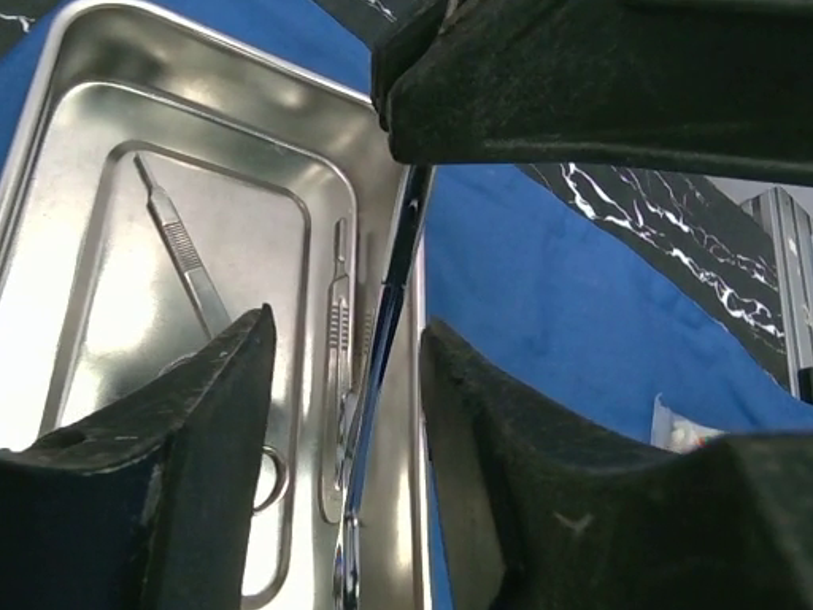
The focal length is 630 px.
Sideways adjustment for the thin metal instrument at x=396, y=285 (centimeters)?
right 1.1 cm

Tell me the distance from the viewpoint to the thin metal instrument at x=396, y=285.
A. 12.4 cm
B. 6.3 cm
A.

